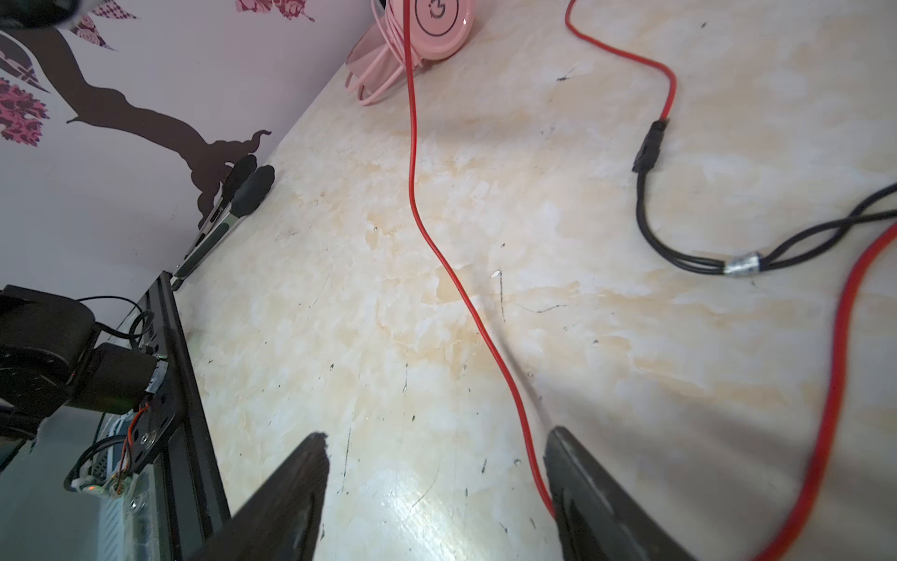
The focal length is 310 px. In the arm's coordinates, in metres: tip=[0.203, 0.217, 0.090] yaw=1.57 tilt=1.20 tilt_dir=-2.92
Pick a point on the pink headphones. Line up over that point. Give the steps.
Pink headphones: pixel (378, 53)
Going straight down, the gripper lands at: (516, 476)
Gap right in the picture ≈ -0.078 m
Gap up in the picture ≈ 0.419 m
Picture right, in the arm's axes = (cos(yaw), sin(yaw)) = (cos(1.57), sin(1.57)) = (0.001, 1.000)
Picture up, in the arm's axes = (-sin(yaw), cos(yaw)) = (-1.000, 0.001)
Move = gap right × picture right + gap up × picture up = -0.078 × (0.001, 1.000) + 0.419 × (-1.000, 0.001) = (-0.419, -0.078) m
Target = tip + move = (0.203, 0.217) + (-0.419, -0.078) = (-0.216, 0.139) m
Distance to move = √((-0.419)² + (-0.078)²) = 0.426 m
Lined up before moving (within 0.02 m)? 0.426 ≥ 0.02, so no
